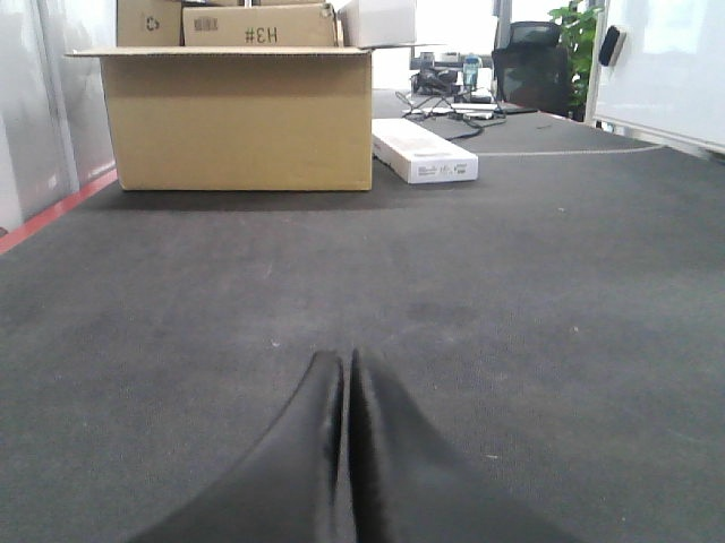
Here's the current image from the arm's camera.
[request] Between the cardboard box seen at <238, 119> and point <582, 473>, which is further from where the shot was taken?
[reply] cardboard box seen at <238, 119>
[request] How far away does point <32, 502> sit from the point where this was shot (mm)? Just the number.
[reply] 328
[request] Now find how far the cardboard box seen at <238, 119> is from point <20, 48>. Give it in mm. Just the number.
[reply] 363
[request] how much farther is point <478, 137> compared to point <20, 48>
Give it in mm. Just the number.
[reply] 673
